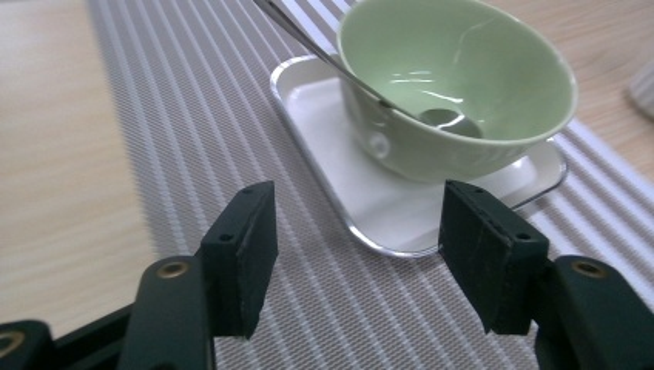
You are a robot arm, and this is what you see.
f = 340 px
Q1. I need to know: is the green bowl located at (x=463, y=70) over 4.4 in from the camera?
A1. yep

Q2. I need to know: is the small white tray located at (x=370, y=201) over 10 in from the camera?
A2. nope

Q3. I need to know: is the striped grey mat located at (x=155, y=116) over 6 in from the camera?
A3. yep

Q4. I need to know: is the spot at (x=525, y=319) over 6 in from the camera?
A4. nope

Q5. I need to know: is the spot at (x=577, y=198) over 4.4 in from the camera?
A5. yep

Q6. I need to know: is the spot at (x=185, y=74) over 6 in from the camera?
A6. yep

